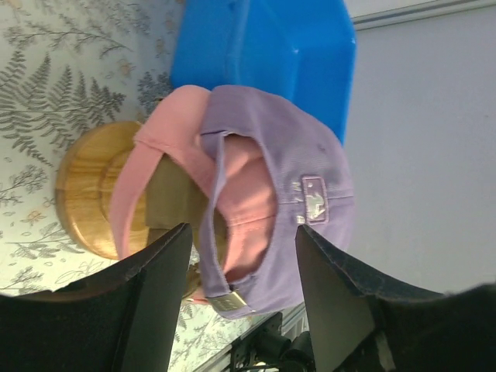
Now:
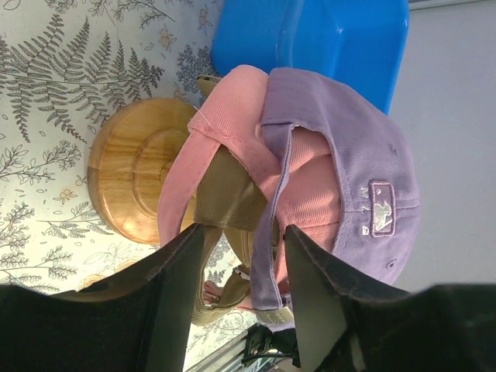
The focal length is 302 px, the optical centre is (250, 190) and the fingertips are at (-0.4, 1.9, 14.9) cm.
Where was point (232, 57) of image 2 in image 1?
[190, 80]
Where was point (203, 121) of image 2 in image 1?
[147, 134]
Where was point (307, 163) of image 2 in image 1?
[243, 165]
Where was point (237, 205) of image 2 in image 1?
[184, 206]
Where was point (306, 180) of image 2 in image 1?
[244, 180]
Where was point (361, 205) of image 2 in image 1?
[294, 198]
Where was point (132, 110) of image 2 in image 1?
[96, 133]
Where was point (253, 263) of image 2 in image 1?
[200, 256]
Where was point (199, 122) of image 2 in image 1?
[143, 134]
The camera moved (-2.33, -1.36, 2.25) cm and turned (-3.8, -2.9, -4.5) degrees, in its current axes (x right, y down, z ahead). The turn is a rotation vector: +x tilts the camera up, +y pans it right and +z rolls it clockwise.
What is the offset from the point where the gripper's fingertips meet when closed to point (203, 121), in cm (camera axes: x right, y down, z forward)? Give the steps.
Match in image 1: (147, 134)
Lens distortion: small
Without the rotation = (147, 134) rotated by (3.8, 2.9, 4.5) degrees = (168, 107)
Shift in x = 168 - 203 = -35 px
Pixels from centre = 168 - 250 = -82 px
Depth = (focal length * move right - pixels from centre * move ahead) / shift = (302 * (-2.33) - (-82) * 2.25) / (-35) = (-703.66 - (-184.5)) / (-35) = -519.16 / (-35) = 14.8 cm
Right of the camera = (x - centre x) * depth / focal length = (203 - 250) * 14.8 / 302 = -2.3 cm
Down from the camera = (y - centre y) * depth / focal length = (121 - 190) * 14.8 / 302 = -3.4 cm
From the fingertips = (right, down, depth) - fingertips = (-2.3, -3.4, 14.8) - (-0.4, 1.9, 14.9) = (-1.9, -5.3, -0.1) cm
Would closing now pinch that exact spot? no
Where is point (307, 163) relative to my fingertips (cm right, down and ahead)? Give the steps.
Match in image 1: (243, 165)
Lens distortion: small
Without the rotation = (243, 165) rotated by (3.8, 2.9, 4.5) degrees = (261, 145)
Shift in x = 261 - 307 = -46 px
Pixels from centre = 261 - 250 = 11 px
Depth = (focal length * move right - pixels from centre * move ahead) / shift = (302 * (-2.33) - 11 * 2.25) / (-46) = (-703.66 - 24.75) / (-46) = -728.41 / (-46) = 15.8 cm
Right of the camera = (x - centre x) * depth / focal length = (307 - 250) * 15.8 / 302 = 3.0 cm
Down from the camera = (y - centre y) * depth / focal length = (163 - 190) * 15.8 / 302 = -1.4 cm
From the fingertips = (right, down, depth) - fingertips = (3.0, -1.4, 15.8) - (-0.4, 1.9, 14.9) = (3.4, -3.3, 0.9) cm
Would closing now pinch that exact spot? no
